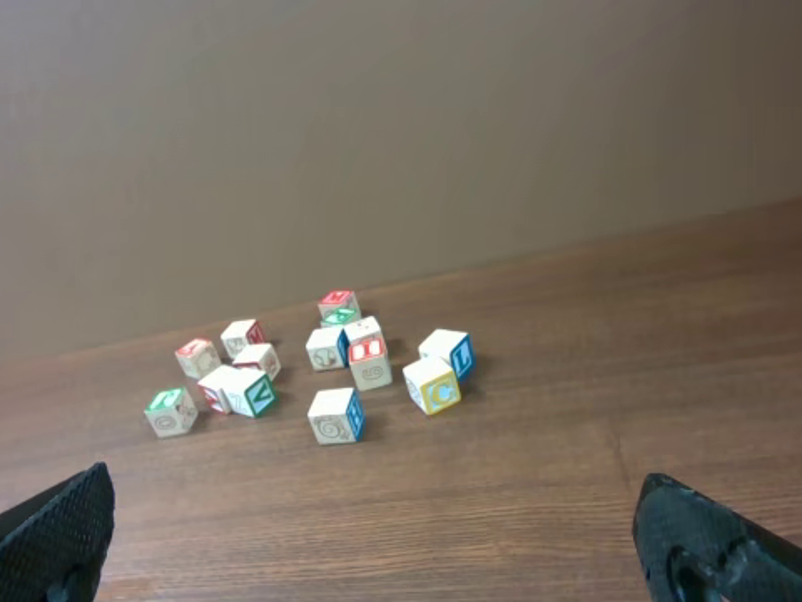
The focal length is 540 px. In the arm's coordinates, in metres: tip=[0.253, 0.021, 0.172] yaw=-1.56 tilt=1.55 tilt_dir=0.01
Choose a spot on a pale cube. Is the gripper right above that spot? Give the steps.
Pale cube: pixel (336, 410)
Going straight down, the gripper lands: below the picture
Gap right in the picture ≈ -0.071 m
Gap up in the picture ≈ 0.249 m
Picture right, in the arm's axes = (cos(yaw), sin(yaw)) = (cos(-1.56), sin(-1.56)) = (0.011, -1.000)
Picture up, in the arm's axes = (-sin(yaw), cos(yaw)) = (1.000, 0.011)
Move = gap right · picture right + gap up · picture up = -0.071 · (0.011, -1.000) + 0.249 · (1.000, 0.011) = (0.248, 0.074) m
Goal = tip + move = (0.253, 0.021) + (0.248, 0.074) = (0.501, 0.095) m
Distance to move = √(0.248² + 0.074²) = 0.259 m
Lined up (within 0.02 m)? 0.259 ≥ 0.02, so no
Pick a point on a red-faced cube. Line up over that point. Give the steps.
Red-faced cube: pixel (370, 365)
Going straight down, the gripper lands: below the picture
Gap right in the picture ≈ -0.049 m
Gap up in the picture ≈ 0.311 m
Picture right, in the arm's axes = (cos(yaw), sin(yaw)) = (cos(-1.56), sin(-1.56)) = (0.011, -1.000)
Picture up, in the arm's axes = (-sin(yaw), cos(yaw)) = (1.000, 0.011)
Move = gap right · picture right + gap up · picture up = -0.049 · (0.011, -1.000) + 0.311 · (1.000, 0.011) = (0.310, 0.052) m
Goal = tip + move = (0.253, 0.021) + (0.310, 0.052) = (0.563, 0.073) m
Distance to move = √(0.310² + 0.052²) = 0.314 m
Lined up before moving (within 0.02 m)? 0.314 ≥ 0.02, so no
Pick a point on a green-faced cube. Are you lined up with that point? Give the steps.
Green-faced cube: pixel (169, 410)
Going straight down, the gripper lands: below the picture
Gap right in the picture ≈ -0.230 m
Gap up in the picture ≈ 0.310 m
Picture right, in the arm's axes = (cos(yaw), sin(yaw)) = (cos(-1.56), sin(-1.56)) = (0.011, -1.000)
Picture up, in the arm's axes = (-sin(yaw), cos(yaw)) = (1.000, 0.011)
Move = gap right · picture right + gap up · picture up = -0.230 · (0.011, -1.000) + 0.310 · (1.000, 0.011) = (0.307, 0.233) m
Goal = tip + move = (0.253, 0.021) + (0.307, 0.233) = (0.560, 0.254) m
Distance to move = √(0.307² + 0.233²) = 0.385 m
Lined up (within 0.02 m)? 0.385 ≥ 0.02, so no
